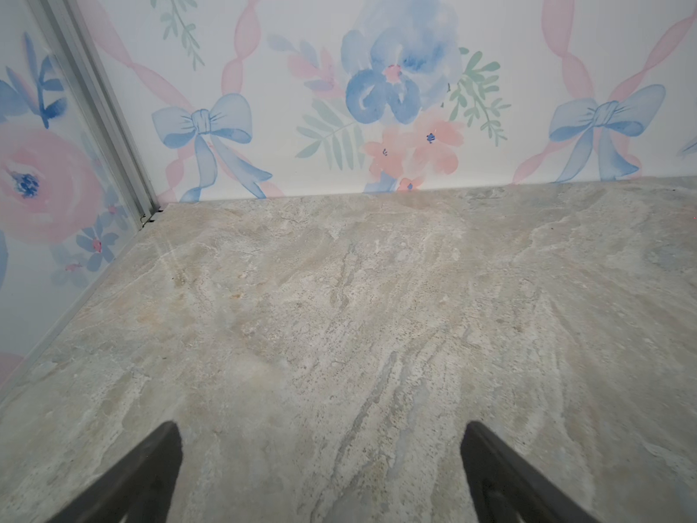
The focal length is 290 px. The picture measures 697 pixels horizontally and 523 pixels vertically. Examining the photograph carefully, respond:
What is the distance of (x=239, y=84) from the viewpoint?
0.393 metres

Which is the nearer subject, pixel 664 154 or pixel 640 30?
pixel 640 30

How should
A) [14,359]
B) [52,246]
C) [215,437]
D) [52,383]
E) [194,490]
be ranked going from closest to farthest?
[194,490] < [215,437] < [52,383] < [14,359] < [52,246]

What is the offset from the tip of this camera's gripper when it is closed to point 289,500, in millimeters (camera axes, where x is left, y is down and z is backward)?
(24, 71, -65)

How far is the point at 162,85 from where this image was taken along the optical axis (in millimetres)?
384

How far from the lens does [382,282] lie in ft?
0.973

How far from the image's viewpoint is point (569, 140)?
0.468 metres

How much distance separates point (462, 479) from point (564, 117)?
481 mm

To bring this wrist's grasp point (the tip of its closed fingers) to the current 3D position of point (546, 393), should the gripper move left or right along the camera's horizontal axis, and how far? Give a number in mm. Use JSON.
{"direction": "right", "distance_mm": 142}

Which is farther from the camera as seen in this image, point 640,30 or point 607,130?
point 607,130

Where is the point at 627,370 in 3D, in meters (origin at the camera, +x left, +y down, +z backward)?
(-0.198, 0.073, -0.225)

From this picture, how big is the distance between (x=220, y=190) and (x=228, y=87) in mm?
143

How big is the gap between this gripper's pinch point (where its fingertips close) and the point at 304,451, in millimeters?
103

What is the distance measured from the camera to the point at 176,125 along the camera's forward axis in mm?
412

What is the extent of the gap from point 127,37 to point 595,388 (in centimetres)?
58.5

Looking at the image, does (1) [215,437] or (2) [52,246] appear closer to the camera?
(1) [215,437]

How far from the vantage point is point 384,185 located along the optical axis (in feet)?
1.587

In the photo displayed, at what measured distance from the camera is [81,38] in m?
0.336

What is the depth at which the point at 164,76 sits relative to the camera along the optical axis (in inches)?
14.92

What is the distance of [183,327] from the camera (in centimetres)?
25.0

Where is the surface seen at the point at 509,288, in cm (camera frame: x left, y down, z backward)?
(-15.0, 2.5, -28.9)

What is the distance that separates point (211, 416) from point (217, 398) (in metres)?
0.013

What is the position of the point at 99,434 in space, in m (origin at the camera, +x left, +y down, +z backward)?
(0.168, 0.108, -0.180)

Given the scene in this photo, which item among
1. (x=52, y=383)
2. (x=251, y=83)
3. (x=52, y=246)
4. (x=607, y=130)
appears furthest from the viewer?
(x=607, y=130)

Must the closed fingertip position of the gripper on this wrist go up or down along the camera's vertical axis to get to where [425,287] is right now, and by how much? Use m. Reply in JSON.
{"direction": "up", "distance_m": 0.029}

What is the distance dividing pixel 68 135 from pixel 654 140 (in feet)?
2.672

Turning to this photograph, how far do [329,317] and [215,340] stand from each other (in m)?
0.100
